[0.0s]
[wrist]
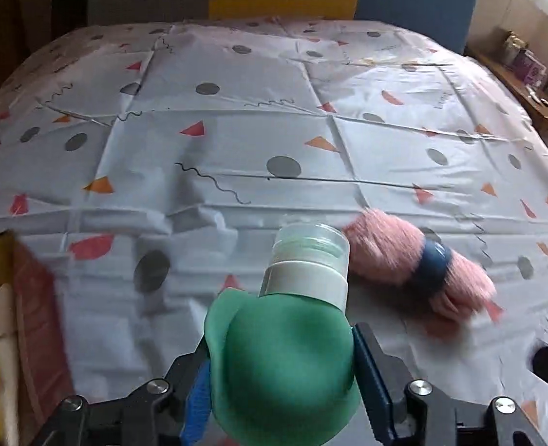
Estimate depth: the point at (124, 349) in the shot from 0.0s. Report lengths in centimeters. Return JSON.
{"estimate_cm": 15.8}
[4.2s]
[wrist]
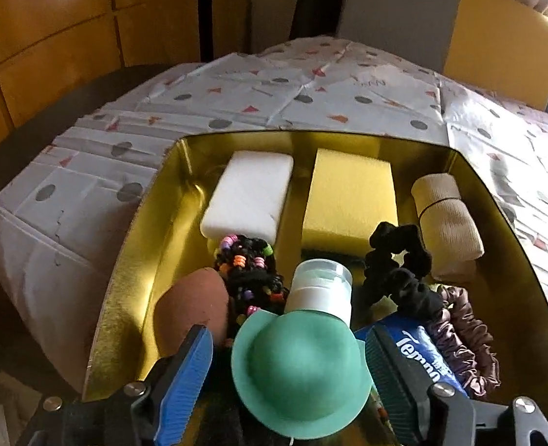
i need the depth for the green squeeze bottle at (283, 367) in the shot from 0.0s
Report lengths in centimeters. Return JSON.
{"estimate_cm": 8.9}
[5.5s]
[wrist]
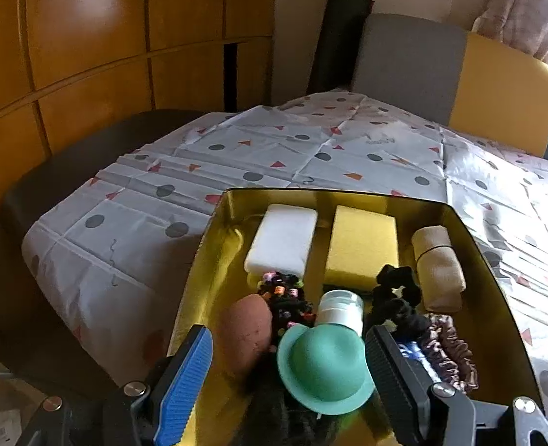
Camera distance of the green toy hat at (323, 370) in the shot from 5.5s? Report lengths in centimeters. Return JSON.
{"estimate_cm": 17.1}
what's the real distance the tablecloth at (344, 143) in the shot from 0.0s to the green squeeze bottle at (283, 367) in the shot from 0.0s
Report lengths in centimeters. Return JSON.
{"estimate_cm": 26.2}
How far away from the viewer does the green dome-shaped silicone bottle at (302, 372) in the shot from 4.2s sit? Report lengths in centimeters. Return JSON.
{"estimate_cm": 12.0}
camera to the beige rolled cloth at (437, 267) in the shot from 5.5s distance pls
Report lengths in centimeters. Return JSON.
{"estimate_cm": 26.9}
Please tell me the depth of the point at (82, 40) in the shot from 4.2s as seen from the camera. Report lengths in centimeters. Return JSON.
{"estimate_cm": 57.2}
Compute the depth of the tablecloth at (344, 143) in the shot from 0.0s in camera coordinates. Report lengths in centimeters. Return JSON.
{"estimate_cm": 30.5}
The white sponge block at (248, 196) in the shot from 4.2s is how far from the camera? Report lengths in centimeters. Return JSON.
{"estimate_cm": 23.9}
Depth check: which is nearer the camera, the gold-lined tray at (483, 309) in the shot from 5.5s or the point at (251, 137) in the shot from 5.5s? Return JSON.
{"estimate": "gold-lined tray at (483, 309) in the shot from 5.5s"}
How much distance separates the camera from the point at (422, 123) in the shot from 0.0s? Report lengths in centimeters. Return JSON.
{"estimate_cm": 36.8}
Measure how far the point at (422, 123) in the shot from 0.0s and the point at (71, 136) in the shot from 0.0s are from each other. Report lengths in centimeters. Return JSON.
{"estimate_cm": 44.4}
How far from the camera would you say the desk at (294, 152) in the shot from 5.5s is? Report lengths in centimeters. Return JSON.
{"estimate_cm": 53.3}
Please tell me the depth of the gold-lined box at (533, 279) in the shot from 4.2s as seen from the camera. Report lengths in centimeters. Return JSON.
{"estimate_cm": 15.0}
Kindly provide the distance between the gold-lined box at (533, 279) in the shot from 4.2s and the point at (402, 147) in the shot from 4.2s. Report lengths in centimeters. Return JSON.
{"estimate_cm": 17.0}
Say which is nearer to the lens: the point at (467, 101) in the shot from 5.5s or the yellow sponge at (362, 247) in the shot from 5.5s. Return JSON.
{"estimate": "yellow sponge at (362, 247) in the shot from 5.5s"}
